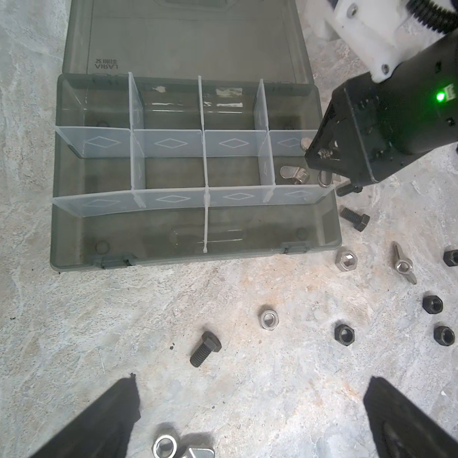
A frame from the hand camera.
(1) After a quarter turn to the right, which edge would the black hex nut at column 451, row 256 be closer to, the bottom or top? Answer in JSON.
Solution: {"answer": "bottom"}
(2) With zero at the image's left edge, would a horizontal ruler reading at the black hex nut at column 451, row 256 exceed one at the silver nut at column 347, row 260? Answer in JSON.
Solution: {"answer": "yes"}
(3) If this photo were rotated 90 degrees clockwise, would the black bolt at column 209, row 345 end up above or below the silver nut at column 347, row 260? Answer in JSON.
Solution: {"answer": "above"}
(4) Should a hand pushing the black bolt at column 209, row 345 toward the gripper rest on its right side, camera's view? Answer in JSON.
Solution: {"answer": "no"}
